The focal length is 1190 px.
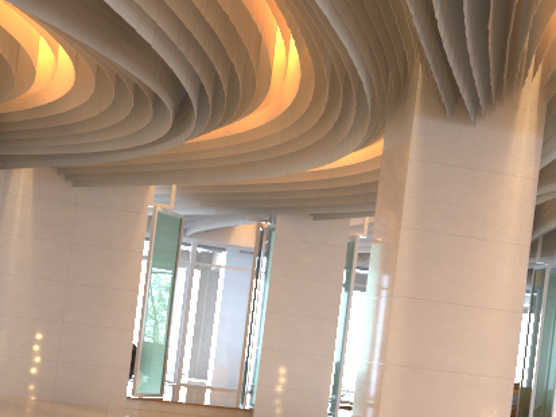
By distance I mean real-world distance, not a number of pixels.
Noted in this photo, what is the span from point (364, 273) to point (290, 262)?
8.20 metres

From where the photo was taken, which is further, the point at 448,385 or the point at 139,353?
the point at 139,353

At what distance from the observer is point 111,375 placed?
20.1m

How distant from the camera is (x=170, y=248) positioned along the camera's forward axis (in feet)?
69.0

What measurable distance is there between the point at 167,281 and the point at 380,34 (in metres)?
12.2

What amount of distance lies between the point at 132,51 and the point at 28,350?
33.7 ft

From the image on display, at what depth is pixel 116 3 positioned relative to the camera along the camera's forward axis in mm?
8898

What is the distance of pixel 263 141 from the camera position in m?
15.4

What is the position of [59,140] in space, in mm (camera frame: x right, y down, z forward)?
(-2801, -844, 16366)

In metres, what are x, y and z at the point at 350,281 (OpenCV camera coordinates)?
(1.25, 1.26, 20.77)

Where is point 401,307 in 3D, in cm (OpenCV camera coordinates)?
(111, 88, 1076)

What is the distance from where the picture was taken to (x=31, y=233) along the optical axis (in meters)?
20.1

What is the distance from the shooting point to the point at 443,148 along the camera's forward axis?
11.0 metres

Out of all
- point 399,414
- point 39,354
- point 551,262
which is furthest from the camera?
point 551,262

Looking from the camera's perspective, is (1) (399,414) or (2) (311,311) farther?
(2) (311,311)

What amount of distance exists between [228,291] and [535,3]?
1983 centimetres

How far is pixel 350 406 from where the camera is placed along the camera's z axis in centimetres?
2496

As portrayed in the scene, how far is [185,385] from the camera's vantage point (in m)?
27.5

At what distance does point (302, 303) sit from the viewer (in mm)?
20308

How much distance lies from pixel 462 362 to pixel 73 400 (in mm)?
10608

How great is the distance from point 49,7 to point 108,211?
36.3ft

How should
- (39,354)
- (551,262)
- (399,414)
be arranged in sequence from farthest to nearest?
1. (551,262)
2. (39,354)
3. (399,414)

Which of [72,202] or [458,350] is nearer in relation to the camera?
[458,350]
